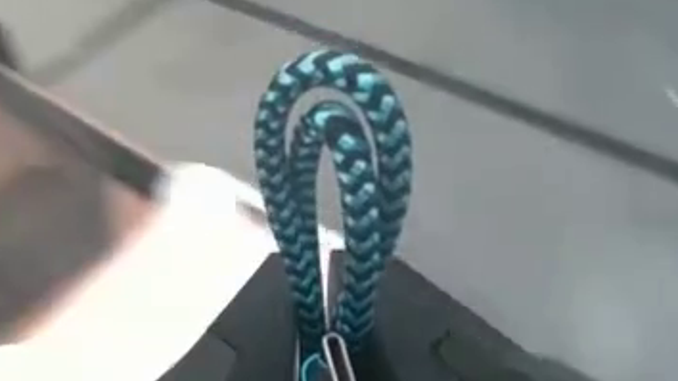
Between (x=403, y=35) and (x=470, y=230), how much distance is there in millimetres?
831

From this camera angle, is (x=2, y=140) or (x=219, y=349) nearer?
(x=219, y=349)

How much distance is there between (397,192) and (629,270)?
1.605 metres

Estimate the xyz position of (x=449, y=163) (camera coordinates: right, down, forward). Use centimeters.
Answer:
(28.5, -7.2, 173.7)

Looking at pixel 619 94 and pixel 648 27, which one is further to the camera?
pixel 648 27

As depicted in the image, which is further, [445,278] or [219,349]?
[445,278]

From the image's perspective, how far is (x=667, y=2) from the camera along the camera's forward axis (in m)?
2.347

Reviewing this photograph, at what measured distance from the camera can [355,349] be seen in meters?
0.078

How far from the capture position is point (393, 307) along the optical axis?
87mm

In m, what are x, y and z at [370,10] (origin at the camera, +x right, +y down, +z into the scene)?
(0.102, -0.630, 2.223)

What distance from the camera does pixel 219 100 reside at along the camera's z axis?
6.012 feet

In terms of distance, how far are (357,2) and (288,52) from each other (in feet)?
1.292

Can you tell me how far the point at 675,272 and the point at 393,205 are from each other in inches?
65.11

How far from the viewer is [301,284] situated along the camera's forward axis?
89 mm

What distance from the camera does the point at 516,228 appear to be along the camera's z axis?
1598 millimetres

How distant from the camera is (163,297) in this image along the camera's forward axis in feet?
1.319

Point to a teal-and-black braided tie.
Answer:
(341, 157)

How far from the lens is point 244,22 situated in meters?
2.127
